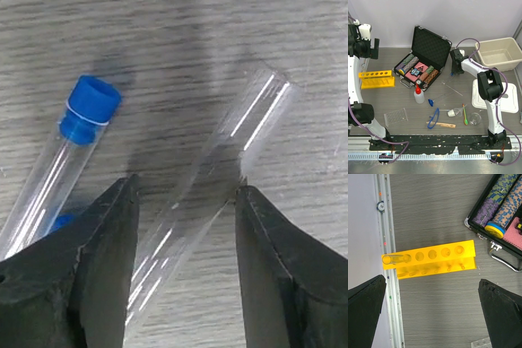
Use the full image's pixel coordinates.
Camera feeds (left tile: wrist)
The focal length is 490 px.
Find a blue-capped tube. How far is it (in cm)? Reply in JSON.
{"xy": [59, 166], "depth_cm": 14.7}
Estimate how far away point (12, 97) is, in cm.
14.2
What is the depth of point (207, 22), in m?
0.137
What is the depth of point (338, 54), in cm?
14.2
